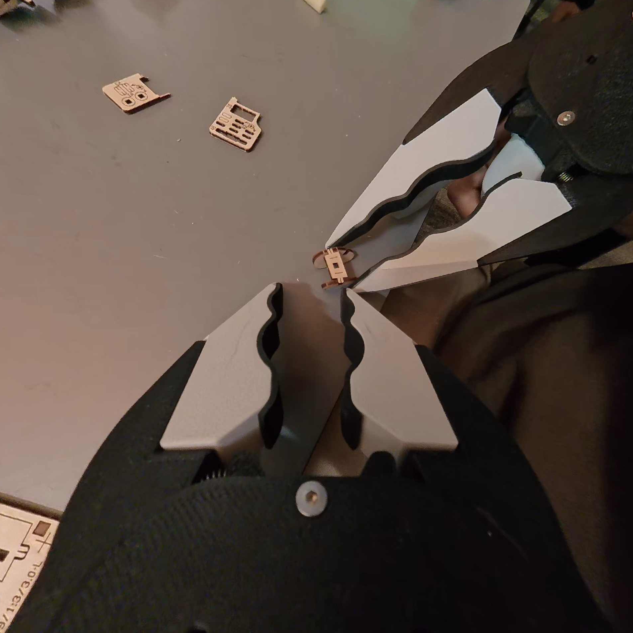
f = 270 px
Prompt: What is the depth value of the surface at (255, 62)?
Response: 8 in

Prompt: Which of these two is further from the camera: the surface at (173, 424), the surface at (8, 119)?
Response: The surface at (8, 119)

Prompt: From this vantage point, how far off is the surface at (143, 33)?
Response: 7 in

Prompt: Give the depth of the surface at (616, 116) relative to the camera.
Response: 4 in

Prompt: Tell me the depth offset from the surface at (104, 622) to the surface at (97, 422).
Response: 3 in

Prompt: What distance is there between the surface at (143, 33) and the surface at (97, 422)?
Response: 10 in

